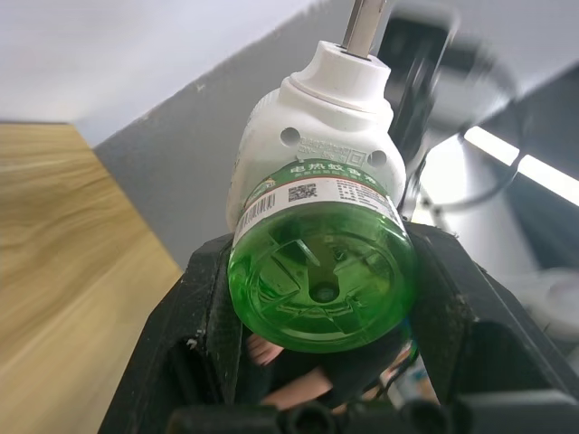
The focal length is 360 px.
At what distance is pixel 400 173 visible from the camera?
99 millimetres

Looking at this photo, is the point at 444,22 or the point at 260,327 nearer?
the point at 260,327

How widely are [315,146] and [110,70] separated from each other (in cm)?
40.9

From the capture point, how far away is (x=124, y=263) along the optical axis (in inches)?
16.51

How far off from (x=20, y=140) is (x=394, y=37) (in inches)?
14.85

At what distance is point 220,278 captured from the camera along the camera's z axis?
0.075 meters

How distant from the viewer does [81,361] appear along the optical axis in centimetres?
29.7

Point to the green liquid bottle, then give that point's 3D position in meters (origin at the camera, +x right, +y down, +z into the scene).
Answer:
(319, 277), at (0.006, 0.013, 0.080)

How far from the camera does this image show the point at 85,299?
0.335m

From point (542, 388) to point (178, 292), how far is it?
0.219 ft

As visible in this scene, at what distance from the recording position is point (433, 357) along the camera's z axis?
0.236 feet

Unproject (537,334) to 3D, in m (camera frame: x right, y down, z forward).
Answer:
(0.043, 0.021, 0.062)

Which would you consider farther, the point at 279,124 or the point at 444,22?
the point at 444,22

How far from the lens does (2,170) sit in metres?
0.324

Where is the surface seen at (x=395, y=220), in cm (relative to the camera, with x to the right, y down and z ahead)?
(2.2, 0.1, 7.6)

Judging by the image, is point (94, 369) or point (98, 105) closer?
point (94, 369)

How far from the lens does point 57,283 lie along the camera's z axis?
315 mm

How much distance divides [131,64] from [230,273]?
0.433 metres
